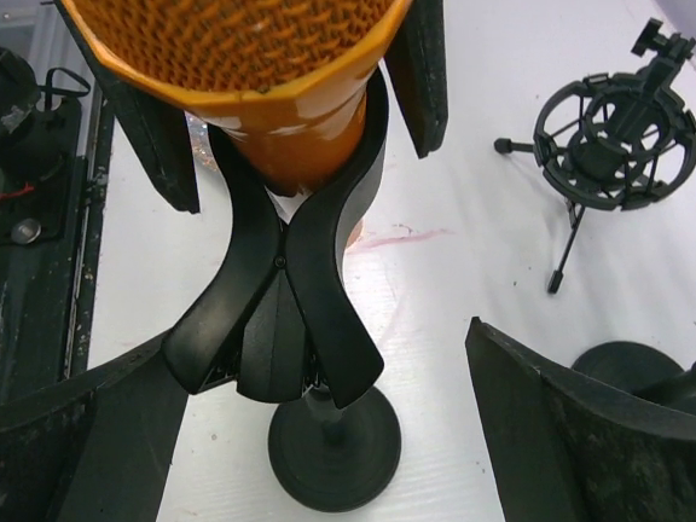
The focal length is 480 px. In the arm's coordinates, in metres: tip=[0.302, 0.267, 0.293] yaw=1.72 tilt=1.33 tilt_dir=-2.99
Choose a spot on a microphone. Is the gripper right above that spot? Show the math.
Microphone: at (272, 59)
Spot straight below the gripper: (330, 335)
Gap right in the picture ≈ -0.003 m
Gap up in the picture ≈ 0.003 m
Picture right, in the arm's axes = (cos(yaw), sin(yaw)) = (cos(1.72), sin(1.72)) = (-0.149, 0.989)
Picture up, in the arm's axes = (-sin(yaw), cos(yaw)) = (-0.989, -0.149)
Move = gap right × picture right + gap up × picture up = -0.003 × (-0.149, 0.989) + 0.003 × (-0.989, -0.149) = (-0.003, -0.003) m
Goal = tip + move = (0.302, 0.267) + (-0.003, -0.003) = (0.299, 0.264) m
Distance to move = √((-0.003)² + (-0.003)²) = 0.004 m
Lined up (within 0.02 m)? 0.004 < 0.02, so yes
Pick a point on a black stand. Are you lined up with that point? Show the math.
Black stand: at (335, 457)
Spot straight below the gripper: (330, 335)
Gap right in the picture ≈ -0.008 m
Gap up in the picture ≈ -0.012 m
Picture right, in the arm's axes = (cos(yaw), sin(yaw)) = (cos(1.72), sin(1.72)) = (-0.149, 0.989)
Picture up, in the arm's axes = (-sin(yaw), cos(yaw)) = (-0.989, -0.149)
Move = gap right × picture right + gap up × picture up = -0.008 × (-0.149, 0.989) + (-0.012) × (-0.989, -0.149) = (0.013, -0.006) m
Goal = tip + move = (0.302, 0.267) + (0.013, -0.006) = (0.315, 0.261) m
Distance to move = √(0.013² + (-0.006)²) = 0.014 m
Lined up (within 0.02 m)? 0.014 < 0.02, so yes
